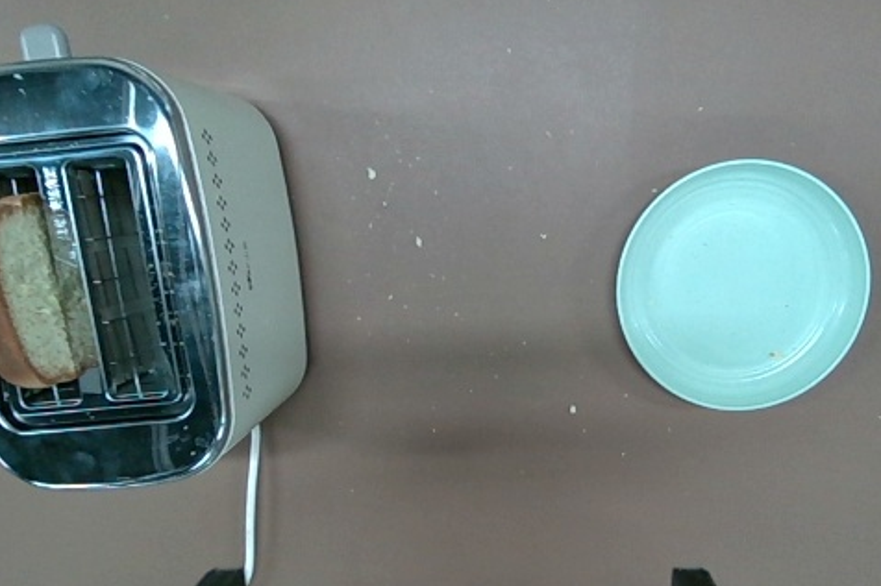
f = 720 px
- Which side of the gripper, from the camera's view, would a correct description put the toaster on, right or left?
- left
- To drag the toaster away from the centre of the photo, which way should it be pulled, left or right?
- left
